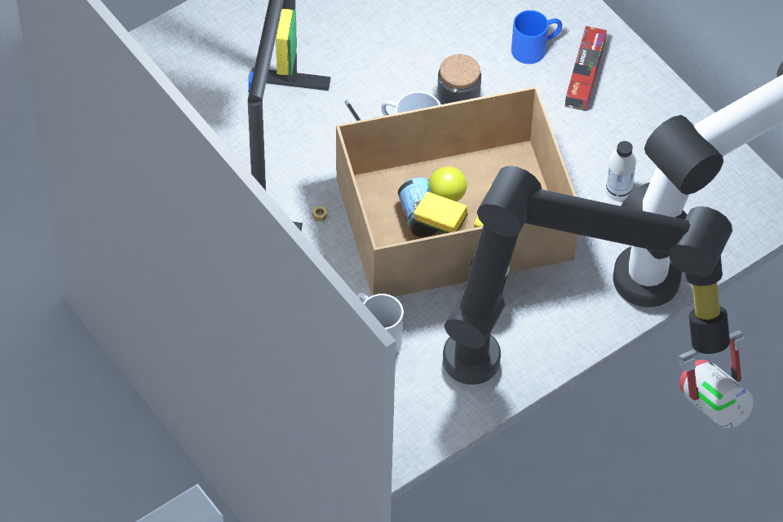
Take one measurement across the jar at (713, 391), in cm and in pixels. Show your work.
True span: about 11.4 cm
Opposite edges: (696, 377), (746, 418)
Apparent span = sqrt((746 - 696)^2 + (418 - 377)^2) = 65 px
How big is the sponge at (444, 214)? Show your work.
True span: about 9.3 cm
Opposite edges: (418, 205), (463, 221)
Apparent span = sqrt((463 - 418)^2 + (221 - 205)^2) = 48 px
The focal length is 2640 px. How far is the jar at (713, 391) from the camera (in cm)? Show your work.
Depth = focal length * true span / apparent span = 2640 * 11.4 / 65 = 463.0 cm
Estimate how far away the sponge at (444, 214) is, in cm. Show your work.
Depth = focal length * true span / apparent span = 2640 * 9.3 / 48 = 511.5 cm
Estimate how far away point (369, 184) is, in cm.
518.7
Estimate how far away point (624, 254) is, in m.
5.063
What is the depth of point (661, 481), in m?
5.735
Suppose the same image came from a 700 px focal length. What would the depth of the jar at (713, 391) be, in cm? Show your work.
Depth = focal length * true span / apparent span = 700 * 11.4 / 65 = 122.8 cm
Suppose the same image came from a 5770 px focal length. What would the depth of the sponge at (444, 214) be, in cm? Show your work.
Depth = focal length * true span / apparent span = 5770 * 9.3 / 48 = 1117.9 cm
